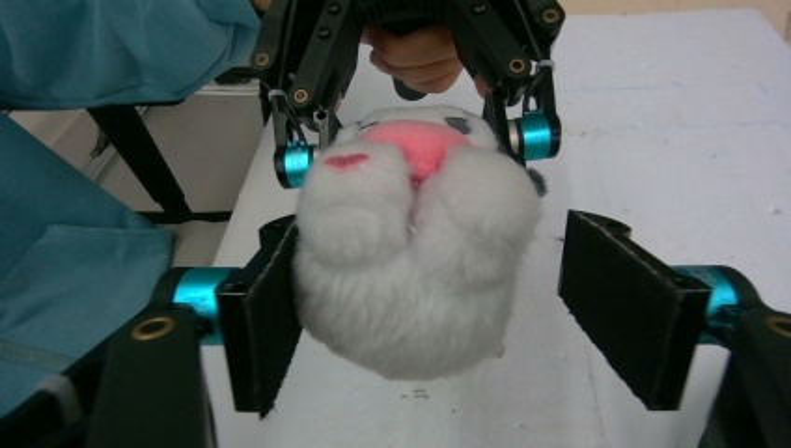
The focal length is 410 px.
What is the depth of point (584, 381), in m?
0.236
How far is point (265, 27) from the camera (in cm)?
14.8
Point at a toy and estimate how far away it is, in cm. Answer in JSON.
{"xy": [411, 271], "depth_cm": 7.1}
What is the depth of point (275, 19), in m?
0.147
